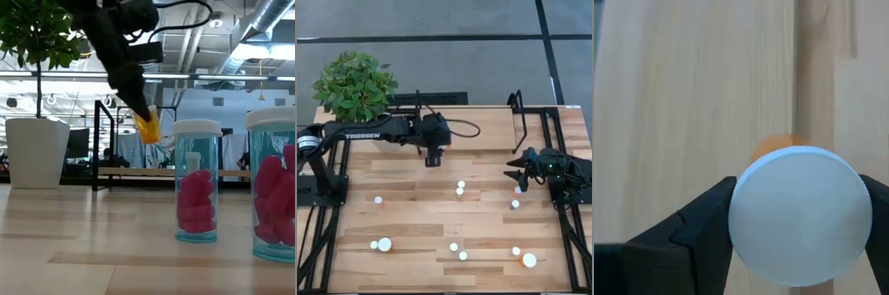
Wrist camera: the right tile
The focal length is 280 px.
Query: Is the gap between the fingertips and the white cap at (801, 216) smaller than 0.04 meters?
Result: Yes.
